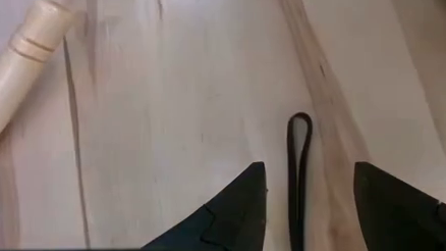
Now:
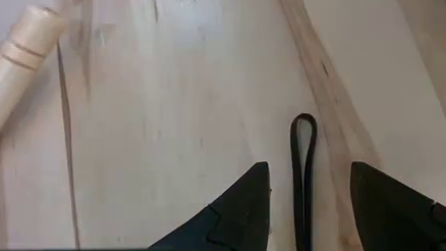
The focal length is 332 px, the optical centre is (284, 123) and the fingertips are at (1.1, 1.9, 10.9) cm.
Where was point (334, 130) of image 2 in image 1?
[329, 129]
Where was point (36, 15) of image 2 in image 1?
[44, 10]
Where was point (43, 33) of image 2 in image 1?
[51, 27]
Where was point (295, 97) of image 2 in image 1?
[292, 96]
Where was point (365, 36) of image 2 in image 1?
[361, 38]
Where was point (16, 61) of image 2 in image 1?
[26, 54]
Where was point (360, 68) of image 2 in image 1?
[356, 70]
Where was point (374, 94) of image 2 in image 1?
[367, 95]
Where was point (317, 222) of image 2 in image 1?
[309, 215]
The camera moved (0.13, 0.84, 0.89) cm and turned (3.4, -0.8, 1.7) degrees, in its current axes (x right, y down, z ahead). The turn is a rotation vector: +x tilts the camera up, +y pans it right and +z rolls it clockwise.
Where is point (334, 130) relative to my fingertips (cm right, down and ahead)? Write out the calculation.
Same point in image 1: (329, 129)
Lens distortion: small
With the camera's turn undone = (329, 129) rotated by (-3.4, 0.8, -1.7) degrees = (334, 147)
Disparity in y = 147 - 130 = 17 px
Pixels from centre = 147 - 123 = 24 px
Depth = (focal length × move down - pixels from centre × move ahead) / disparity = (332 × 0.84 - 24 × 0.89) / 17 = (278.88 - 21.36) / 17 = 257.52 / 17 = 15.1 cm
Right of the camera = (x - centre x) × depth / focal length = (334 - 284) × 15.1 / 332 = 2.3 cm
Down from the camera = (y - centre y) × depth / focal length = (130 - 123) × 15.1 / 332 = 0.3 cm
From the fingertips = (right, down, depth) - fingertips = (2.3, 0.3, 15.1) - (1.1, 1.9, 10.9) = (1.2, -1.6, 4.2) cm
Is that point where the fingertips would close? no
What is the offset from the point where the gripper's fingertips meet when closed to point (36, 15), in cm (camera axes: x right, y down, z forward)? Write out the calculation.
Same point in image 1: (44, 10)
Lens distortion: small
With the camera's turn undone = (44, 10) rotated by (-3.4, 0.8, -1.7) degrees = (52, 39)
Disparity in y = 39 - 15 = 24 px
Pixels from centre = 39 - 123 = -84 px
Depth = (focal length × move down - pixels from centre × move ahead) / disparity = (332 × 0.84 - (-84) × 0.89) / 24 = (278.88 - (-74.76)) / 24 = 353.64 / 24 = 14.7 cm
Right of the camera ≈ -11.2 cm
Down from the camera ≈ -4.9 cm
From the fingertips = (right, down, depth) - fingertips = (-11.2, -4.9, 14.7) - (1.1, 1.9, 10.9) = (-12.3, -6.8, 3.8) cm
Is that point where the fingertips would close? no
